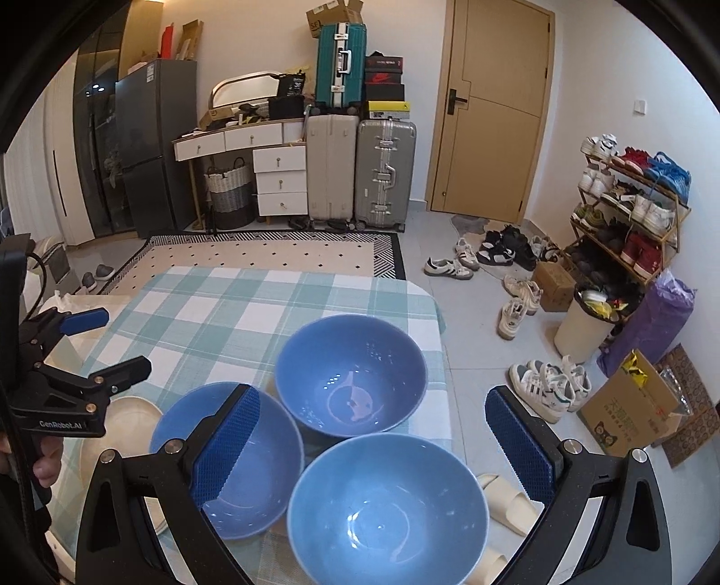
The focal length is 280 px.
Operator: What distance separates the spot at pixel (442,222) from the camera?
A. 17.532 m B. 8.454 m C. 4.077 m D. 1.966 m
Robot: D
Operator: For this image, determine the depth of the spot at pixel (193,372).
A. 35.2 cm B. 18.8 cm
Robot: A
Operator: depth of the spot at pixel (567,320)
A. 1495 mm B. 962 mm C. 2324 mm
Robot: B
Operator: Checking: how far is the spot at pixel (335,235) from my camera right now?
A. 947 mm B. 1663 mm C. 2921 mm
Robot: B
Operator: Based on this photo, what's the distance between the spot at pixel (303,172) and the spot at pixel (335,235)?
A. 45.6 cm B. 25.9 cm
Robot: A
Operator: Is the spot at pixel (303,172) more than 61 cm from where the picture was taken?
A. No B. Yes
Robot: B
